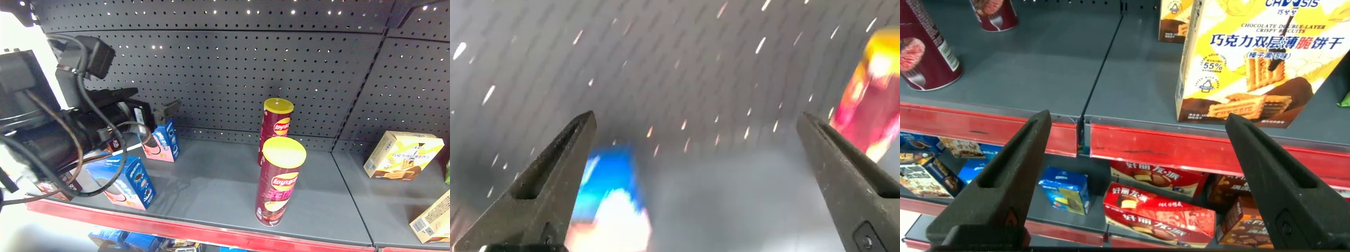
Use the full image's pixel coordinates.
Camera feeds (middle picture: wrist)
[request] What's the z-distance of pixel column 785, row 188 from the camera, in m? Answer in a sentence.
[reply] Measured from the camera, pixel column 785, row 188 is 0.373 metres away.
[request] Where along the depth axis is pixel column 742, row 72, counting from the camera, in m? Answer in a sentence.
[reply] Pixel column 742, row 72 is at a depth of 0.272 metres.
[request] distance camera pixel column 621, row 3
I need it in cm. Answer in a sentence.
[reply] In camera coordinates, pixel column 621, row 3 has a depth of 20.0 centimetres.
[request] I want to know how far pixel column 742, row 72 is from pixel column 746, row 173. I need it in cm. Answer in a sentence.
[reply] The distance from pixel column 742, row 72 to pixel column 746, row 173 is 17.4 centimetres.
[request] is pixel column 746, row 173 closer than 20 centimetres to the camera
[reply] no
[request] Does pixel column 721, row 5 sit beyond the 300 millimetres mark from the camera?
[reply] no
